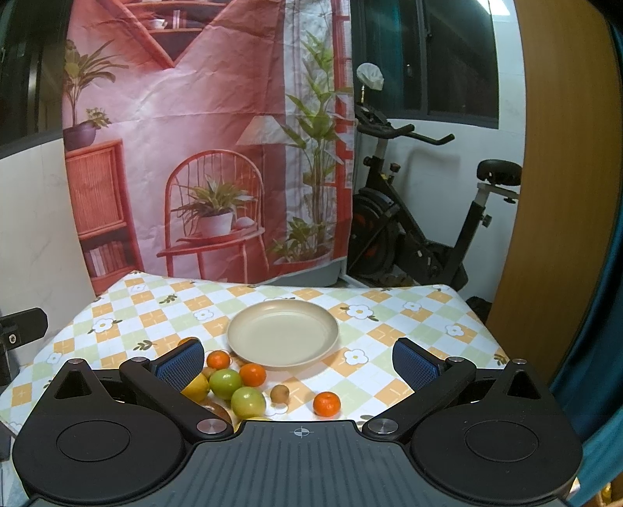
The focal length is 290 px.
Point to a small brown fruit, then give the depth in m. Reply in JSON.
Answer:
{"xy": [279, 392], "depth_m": 0.377}

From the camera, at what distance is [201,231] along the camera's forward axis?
1.070 m

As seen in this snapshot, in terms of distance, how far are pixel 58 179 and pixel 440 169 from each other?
1846mm

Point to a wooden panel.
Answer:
[553, 195]

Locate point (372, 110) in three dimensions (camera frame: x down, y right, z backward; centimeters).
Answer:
(-87.1, 40.2, -135.8)

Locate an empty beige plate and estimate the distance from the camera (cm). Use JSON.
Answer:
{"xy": [282, 332], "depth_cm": 52.7}

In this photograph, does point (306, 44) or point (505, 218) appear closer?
point (306, 44)

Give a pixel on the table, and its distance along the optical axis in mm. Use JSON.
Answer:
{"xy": [428, 312], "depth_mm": 581}

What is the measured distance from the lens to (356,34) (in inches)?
60.73

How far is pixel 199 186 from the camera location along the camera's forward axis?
0.999 meters

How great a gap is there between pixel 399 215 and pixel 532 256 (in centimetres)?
79.4

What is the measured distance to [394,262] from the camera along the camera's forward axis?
1502 mm

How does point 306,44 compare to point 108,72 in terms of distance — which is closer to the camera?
point 108,72

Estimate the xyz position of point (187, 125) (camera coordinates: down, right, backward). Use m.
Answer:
(-0.518, -0.389, -0.880)

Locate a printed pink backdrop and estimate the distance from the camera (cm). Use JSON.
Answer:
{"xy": [203, 137], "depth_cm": 93.0}

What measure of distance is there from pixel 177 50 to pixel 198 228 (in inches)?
27.30

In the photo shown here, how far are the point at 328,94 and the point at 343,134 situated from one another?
216 millimetres

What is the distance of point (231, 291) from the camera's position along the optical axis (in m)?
0.681

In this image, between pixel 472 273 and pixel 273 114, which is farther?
pixel 472 273

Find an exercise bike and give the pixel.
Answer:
(415, 255)

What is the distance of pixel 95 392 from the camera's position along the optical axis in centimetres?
6.0

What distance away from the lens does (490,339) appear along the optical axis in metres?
0.484

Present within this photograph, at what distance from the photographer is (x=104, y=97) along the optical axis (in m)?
0.663
